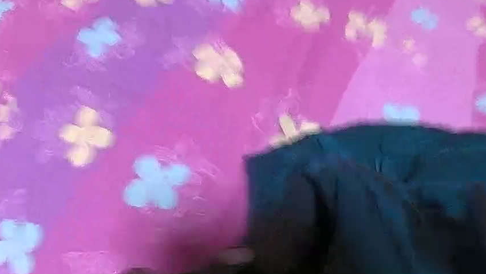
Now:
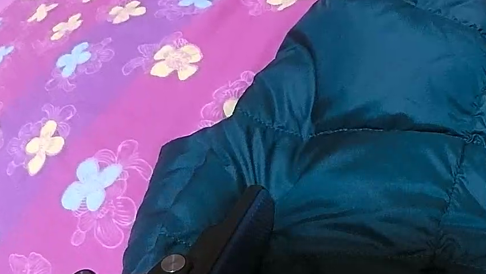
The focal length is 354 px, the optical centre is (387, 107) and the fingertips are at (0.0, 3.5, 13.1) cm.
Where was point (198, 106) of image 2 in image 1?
[250, 115]
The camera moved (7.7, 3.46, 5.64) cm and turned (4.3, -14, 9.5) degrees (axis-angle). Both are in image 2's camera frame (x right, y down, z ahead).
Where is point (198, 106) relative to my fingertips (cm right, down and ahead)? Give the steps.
In image 1: (250, 115)
Lens distortion: too large to triangulate
Depth ≈ 18.4 cm
Right of the camera ≈ -10.9 cm
Down from the camera ≈ -0.1 cm
From the fingertips = (right, down, depth) − fingertips = (-10.9, -0.1, 18.4) − (0.0, 3.5, 13.1) = (-10.9, -3.6, 5.3) cm
Between the fingers? no
